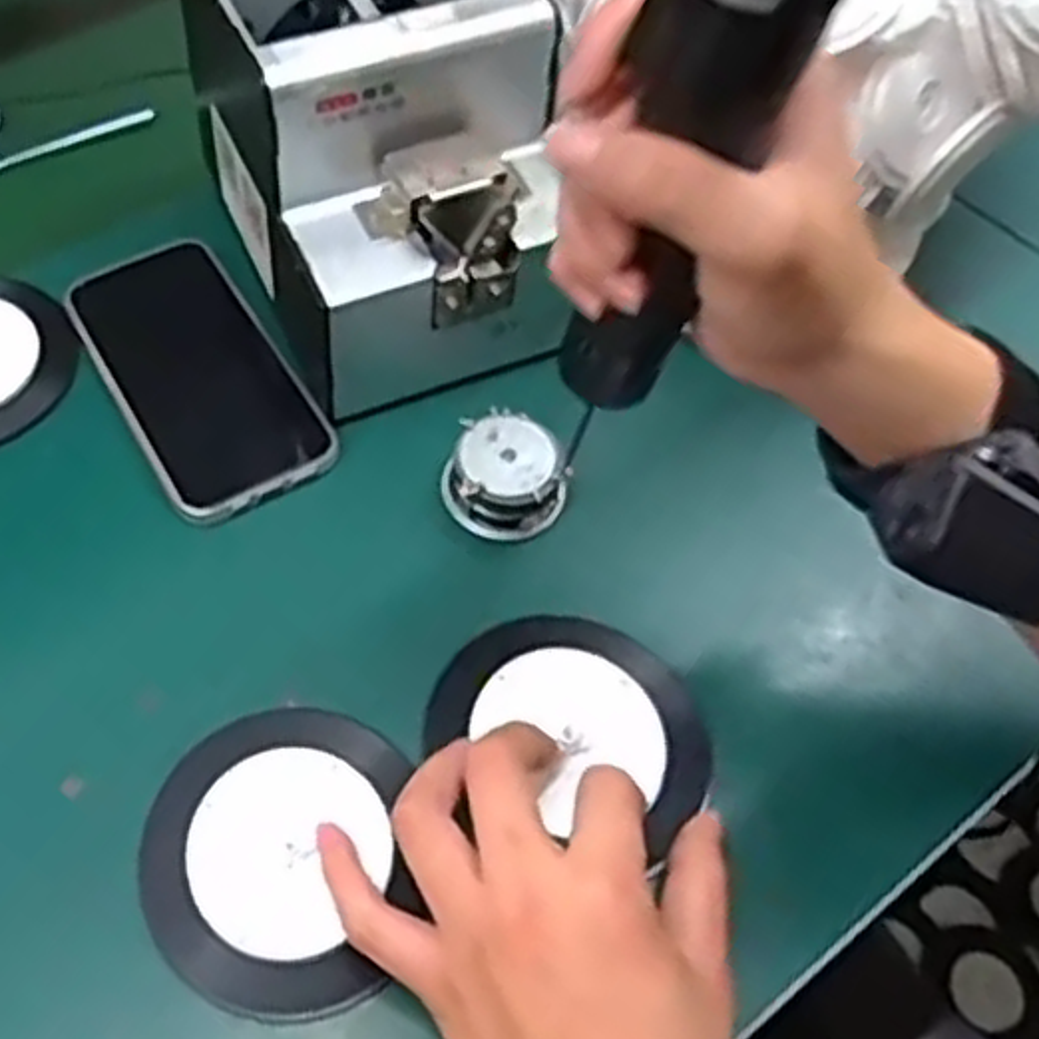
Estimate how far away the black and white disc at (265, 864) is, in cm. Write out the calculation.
Edges: (281, 707), (279, 1023)
Physical size across the view ≈ 10.8 cm
Size in pixels = √((281 − 279)² + (1023 − 707)²) = 316 px
Focal length ≈ 1230 px
Depth = focal length × physical size ÷ size in pixels = 1230 × 10.8 ÷ 316 = 42.0 cm
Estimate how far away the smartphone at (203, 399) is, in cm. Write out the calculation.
Edges: (136, 257), (269, 498)
Physical size across the view ≈ 12.2 cm
Size in pixels = √((269 − 136)² + (498 − 257)²) = 275 px
Depth = focal length × physical size ÷ size in pixels = 1230 × 12.2 ÷ 275 = 54.6 cm
